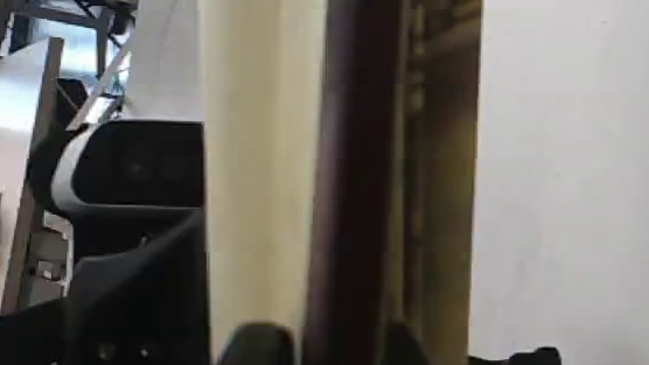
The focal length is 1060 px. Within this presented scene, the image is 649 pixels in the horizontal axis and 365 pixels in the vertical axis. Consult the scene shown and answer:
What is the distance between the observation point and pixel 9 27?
10.635 ft

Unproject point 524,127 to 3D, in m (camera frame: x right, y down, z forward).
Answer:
(0.068, -0.019, 0.363)

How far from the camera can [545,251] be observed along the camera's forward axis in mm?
342

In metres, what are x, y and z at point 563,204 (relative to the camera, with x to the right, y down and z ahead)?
(0.075, 0.007, 0.336)

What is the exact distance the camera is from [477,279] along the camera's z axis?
377mm

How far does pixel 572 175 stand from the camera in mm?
334

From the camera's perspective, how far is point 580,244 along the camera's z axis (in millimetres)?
325

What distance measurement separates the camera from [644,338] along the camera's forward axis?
29.3 centimetres

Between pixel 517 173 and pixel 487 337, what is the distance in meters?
0.058

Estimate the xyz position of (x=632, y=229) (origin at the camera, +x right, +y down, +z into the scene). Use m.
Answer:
(0.088, 0.013, 0.304)

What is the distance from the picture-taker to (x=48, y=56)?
71.81 inches

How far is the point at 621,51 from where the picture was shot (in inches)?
12.55

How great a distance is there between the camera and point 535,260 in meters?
0.347
